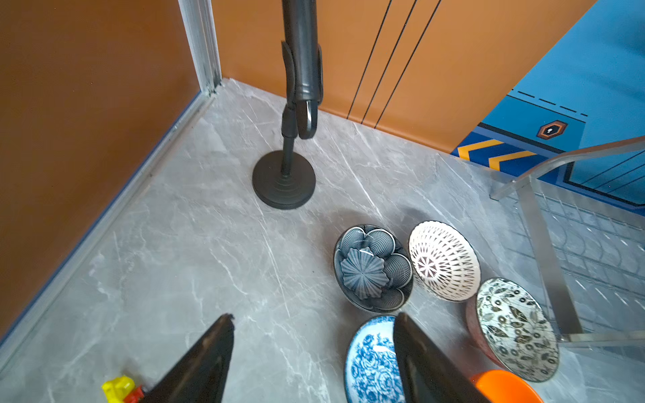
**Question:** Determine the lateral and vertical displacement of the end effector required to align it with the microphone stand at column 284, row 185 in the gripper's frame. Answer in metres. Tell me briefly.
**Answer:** Shift 0.053 m left and 0.067 m down.

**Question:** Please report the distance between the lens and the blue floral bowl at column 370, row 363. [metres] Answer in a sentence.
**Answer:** The blue floral bowl at column 370, row 363 is at a depth of 0.291 m.

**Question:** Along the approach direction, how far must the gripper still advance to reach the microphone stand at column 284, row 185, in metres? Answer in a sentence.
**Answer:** Ignoring sideways offset, the microphone stand at column 284, row 185 is ahead of the fingertips along the approach axis by 0.290 m.

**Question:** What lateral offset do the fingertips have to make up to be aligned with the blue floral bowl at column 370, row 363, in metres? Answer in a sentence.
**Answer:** The left/right gap between the gripper fingers and the blue floral bowl at column 370, row 363 measures 0.070 m right.

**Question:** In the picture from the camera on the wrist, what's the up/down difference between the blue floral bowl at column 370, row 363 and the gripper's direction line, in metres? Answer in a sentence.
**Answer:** Looking through the wrist camera, the vertical separation between the gripper's forward line and the blue floral bowl at column 370, row 363 is 0.221 m down.

